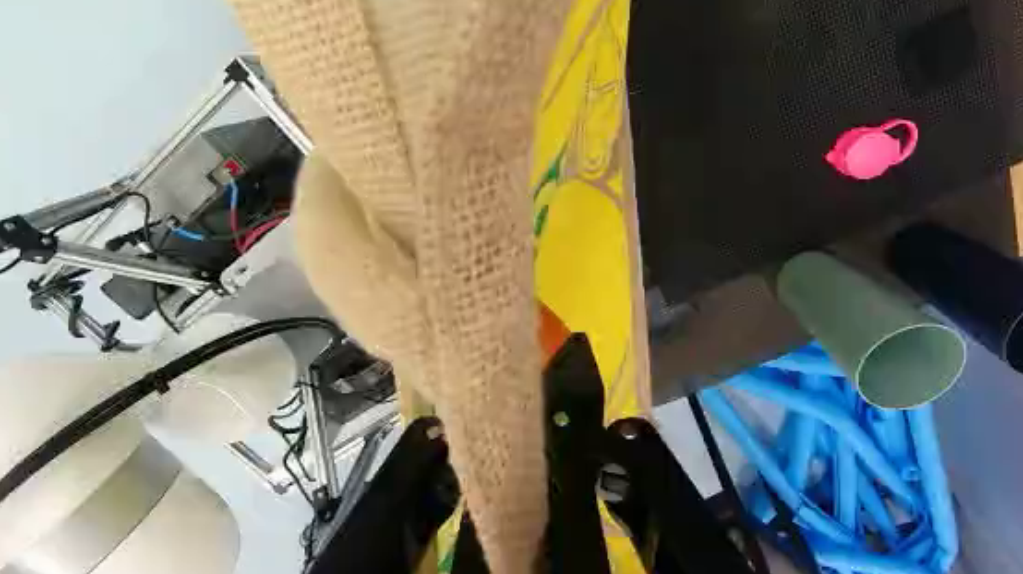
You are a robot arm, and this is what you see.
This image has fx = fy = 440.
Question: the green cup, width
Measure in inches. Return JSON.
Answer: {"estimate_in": 3.2}

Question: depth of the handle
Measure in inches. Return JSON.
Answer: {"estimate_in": 17.9}

